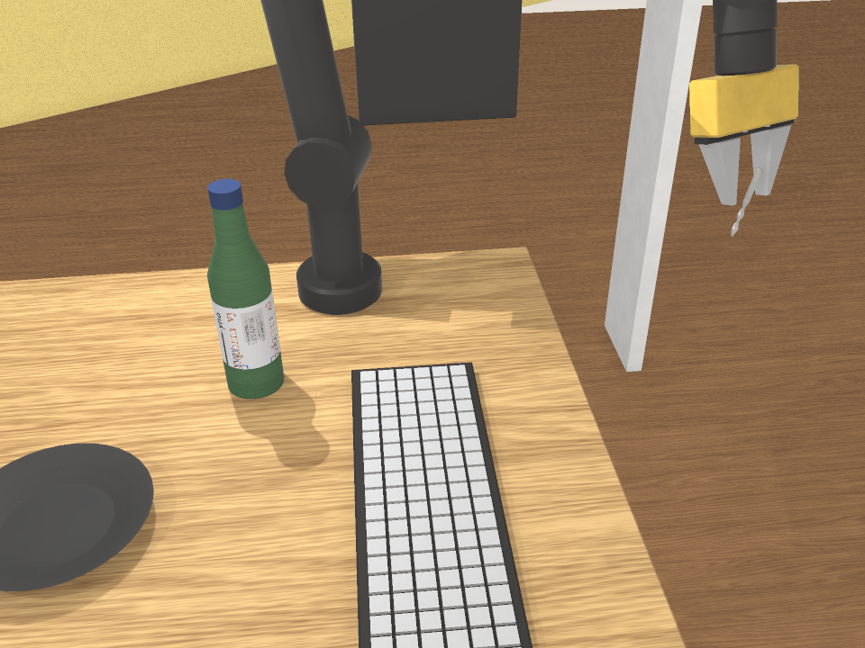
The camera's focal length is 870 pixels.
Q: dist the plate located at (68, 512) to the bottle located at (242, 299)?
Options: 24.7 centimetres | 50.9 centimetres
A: 24.7 centimetres
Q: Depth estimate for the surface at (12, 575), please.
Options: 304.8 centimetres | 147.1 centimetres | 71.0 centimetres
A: 71.0 centimetres
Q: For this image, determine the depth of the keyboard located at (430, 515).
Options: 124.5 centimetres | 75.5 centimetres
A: 75.5 centimetres
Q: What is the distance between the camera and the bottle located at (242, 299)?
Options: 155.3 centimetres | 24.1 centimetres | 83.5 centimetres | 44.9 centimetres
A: 83.5 centimetres
